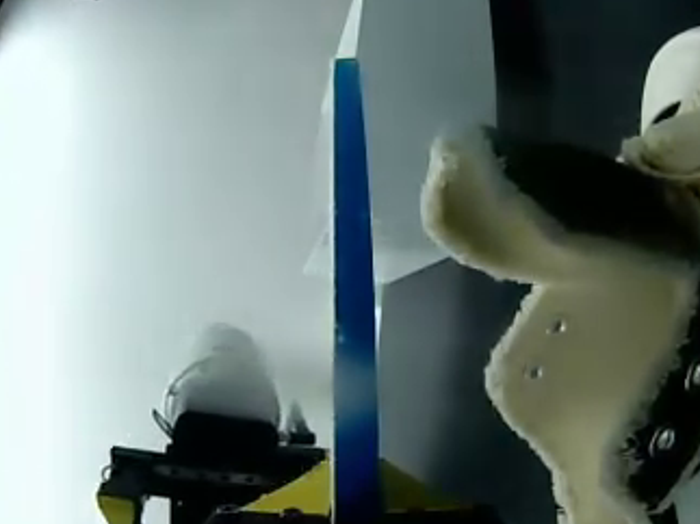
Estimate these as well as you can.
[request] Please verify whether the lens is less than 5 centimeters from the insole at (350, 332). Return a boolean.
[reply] false
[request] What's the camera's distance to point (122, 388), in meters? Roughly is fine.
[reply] 1.45 meters
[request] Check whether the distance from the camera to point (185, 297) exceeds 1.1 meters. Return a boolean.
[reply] true
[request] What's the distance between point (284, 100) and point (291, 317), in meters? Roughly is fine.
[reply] 0.79 meters
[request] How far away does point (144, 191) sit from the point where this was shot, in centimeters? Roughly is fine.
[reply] 152 centimeters
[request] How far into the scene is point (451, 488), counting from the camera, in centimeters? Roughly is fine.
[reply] 40 centimeters
